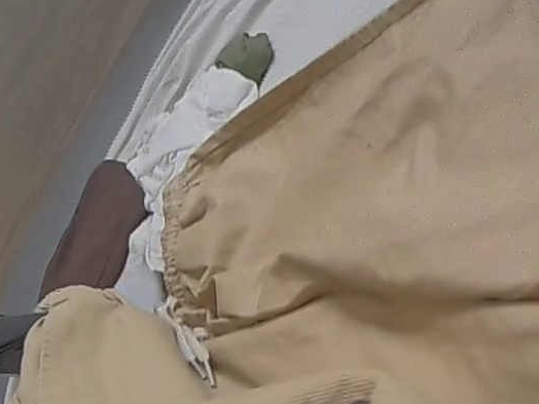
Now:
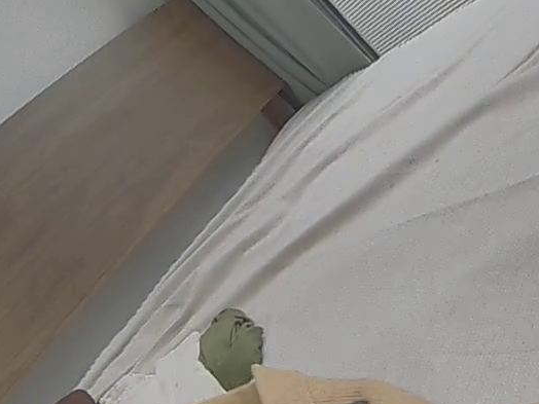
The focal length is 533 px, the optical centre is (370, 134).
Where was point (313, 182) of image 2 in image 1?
out of view
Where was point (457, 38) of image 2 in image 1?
out of view
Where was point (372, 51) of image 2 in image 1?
out of view
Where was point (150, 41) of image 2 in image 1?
out of view
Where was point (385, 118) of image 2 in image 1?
out of view
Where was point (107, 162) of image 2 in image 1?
out of view
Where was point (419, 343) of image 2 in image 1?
out of view
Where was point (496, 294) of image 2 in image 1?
out of view
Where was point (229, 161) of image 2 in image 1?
out of view
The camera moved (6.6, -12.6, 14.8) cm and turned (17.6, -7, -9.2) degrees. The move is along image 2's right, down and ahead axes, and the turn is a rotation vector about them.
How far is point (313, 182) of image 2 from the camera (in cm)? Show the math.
In image 1: out of view, so can't triangulate
Depth by eye ≈ 80.8 cm
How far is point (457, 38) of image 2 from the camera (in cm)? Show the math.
In image 1: out of view, so can't triangulate
Depth by eye ≈ 87.3 cm
